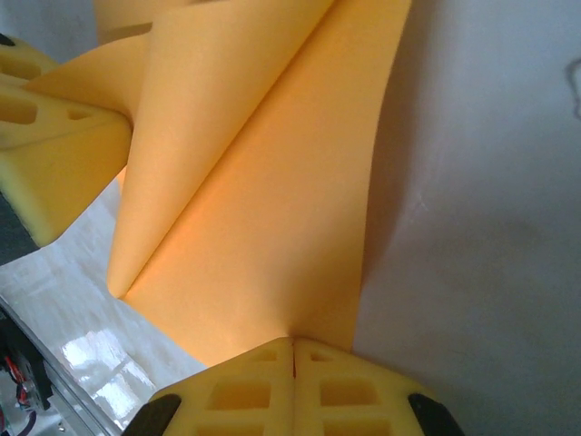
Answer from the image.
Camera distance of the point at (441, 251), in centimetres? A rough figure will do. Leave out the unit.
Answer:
6
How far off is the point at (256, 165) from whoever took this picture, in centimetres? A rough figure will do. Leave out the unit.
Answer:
8
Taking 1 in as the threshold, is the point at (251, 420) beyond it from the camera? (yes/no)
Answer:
yes
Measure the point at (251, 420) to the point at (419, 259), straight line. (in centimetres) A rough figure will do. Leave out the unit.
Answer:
4
